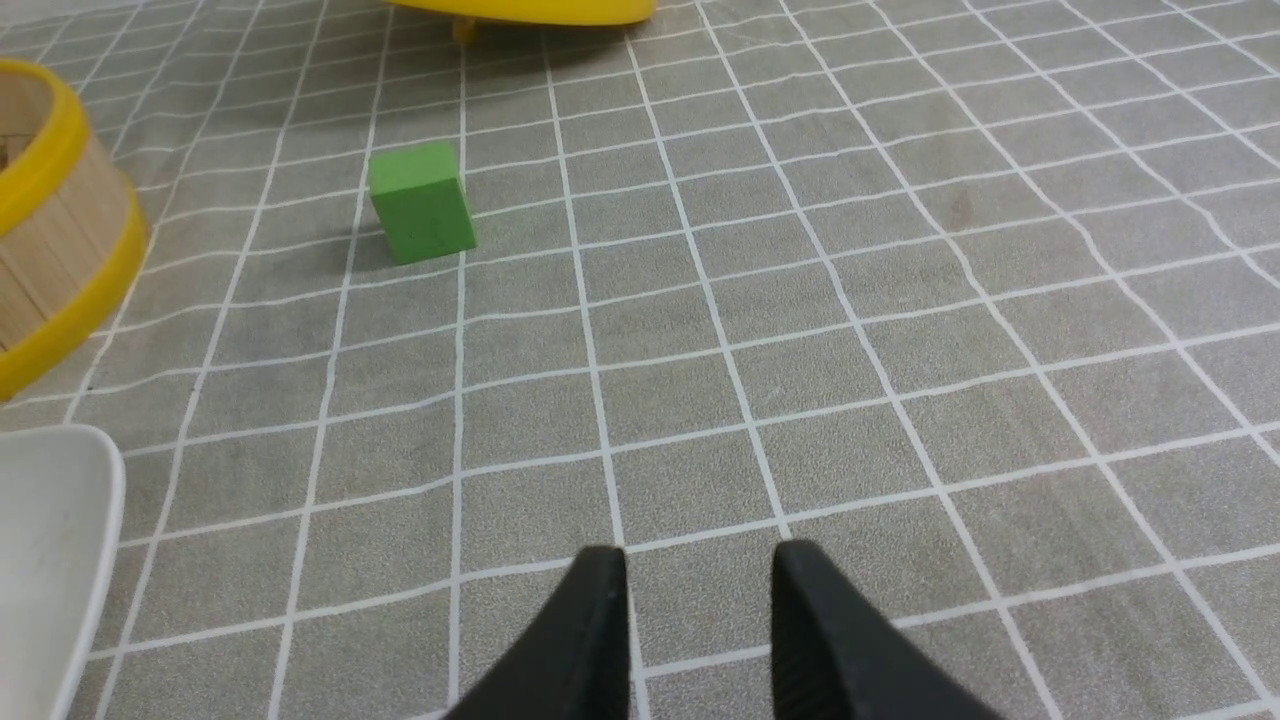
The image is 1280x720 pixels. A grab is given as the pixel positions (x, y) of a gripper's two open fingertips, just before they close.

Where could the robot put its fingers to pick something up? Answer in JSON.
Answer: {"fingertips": [[365, 232], [494, 206]]}

